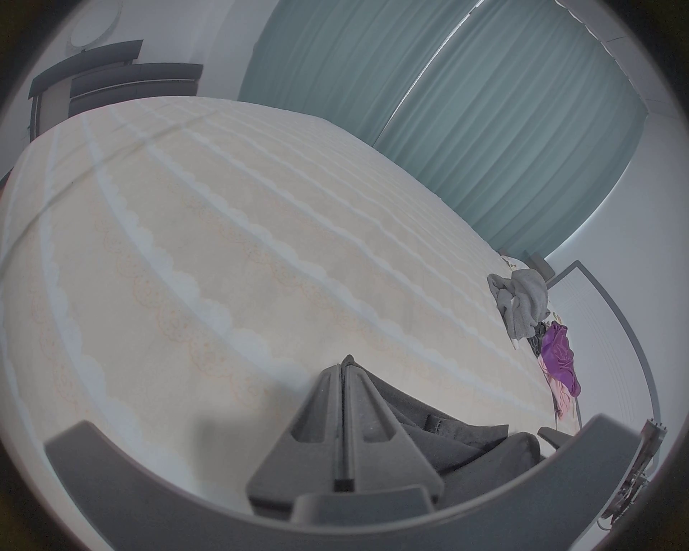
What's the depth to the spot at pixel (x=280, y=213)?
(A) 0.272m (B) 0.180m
B
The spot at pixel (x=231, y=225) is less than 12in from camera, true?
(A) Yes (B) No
A
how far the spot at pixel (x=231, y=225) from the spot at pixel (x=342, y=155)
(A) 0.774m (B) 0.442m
B
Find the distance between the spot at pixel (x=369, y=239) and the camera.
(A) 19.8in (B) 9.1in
B
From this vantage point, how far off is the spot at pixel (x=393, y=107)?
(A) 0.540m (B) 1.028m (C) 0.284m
B
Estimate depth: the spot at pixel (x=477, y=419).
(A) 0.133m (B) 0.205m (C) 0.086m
A
